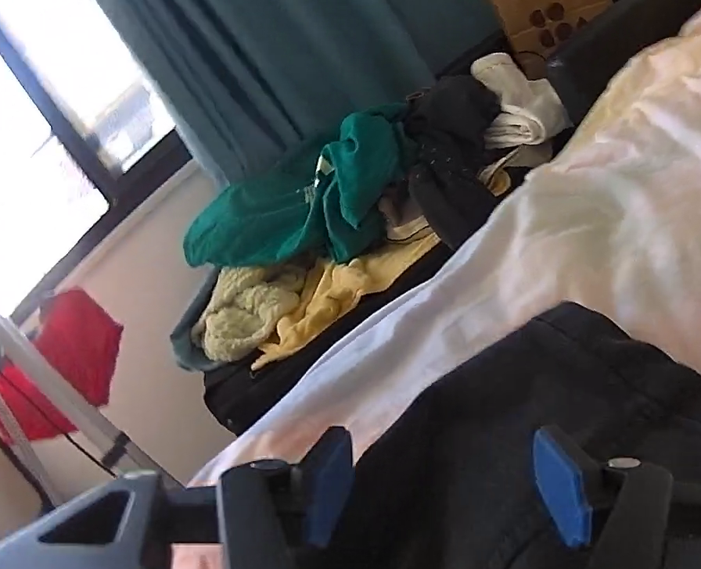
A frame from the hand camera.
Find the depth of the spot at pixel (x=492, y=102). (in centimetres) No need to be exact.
110 centimetres

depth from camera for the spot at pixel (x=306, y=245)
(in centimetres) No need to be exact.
123 centimetres

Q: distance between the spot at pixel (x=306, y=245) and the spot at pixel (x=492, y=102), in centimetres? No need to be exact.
48 centimetres

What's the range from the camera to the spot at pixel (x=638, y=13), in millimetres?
819 millimetres

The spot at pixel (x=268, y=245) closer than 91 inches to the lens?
yes

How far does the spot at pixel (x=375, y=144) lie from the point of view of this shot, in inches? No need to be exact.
43 inches

